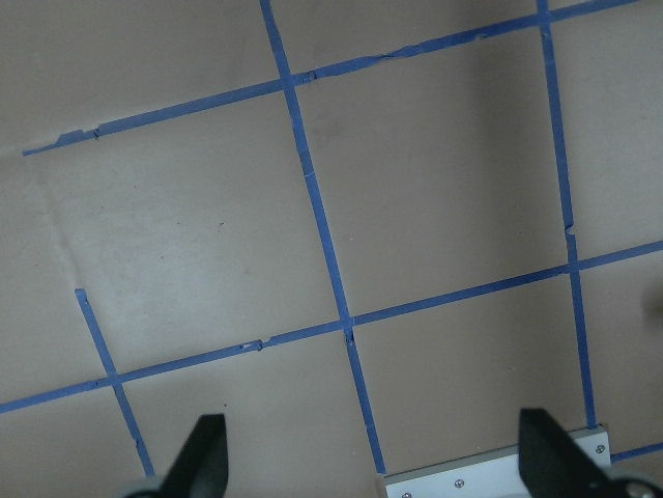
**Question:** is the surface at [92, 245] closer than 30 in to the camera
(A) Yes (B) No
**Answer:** A

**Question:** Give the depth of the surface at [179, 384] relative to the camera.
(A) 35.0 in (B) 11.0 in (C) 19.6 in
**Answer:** C

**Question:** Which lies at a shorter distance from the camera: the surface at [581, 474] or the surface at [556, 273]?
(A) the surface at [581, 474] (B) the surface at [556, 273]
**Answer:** A

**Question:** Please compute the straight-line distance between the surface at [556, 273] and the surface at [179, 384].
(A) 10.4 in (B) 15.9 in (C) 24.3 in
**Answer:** B

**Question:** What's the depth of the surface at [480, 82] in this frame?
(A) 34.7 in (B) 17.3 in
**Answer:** B

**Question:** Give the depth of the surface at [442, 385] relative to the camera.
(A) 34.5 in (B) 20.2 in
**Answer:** B

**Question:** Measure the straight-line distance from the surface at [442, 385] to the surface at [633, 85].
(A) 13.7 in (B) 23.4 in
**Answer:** A

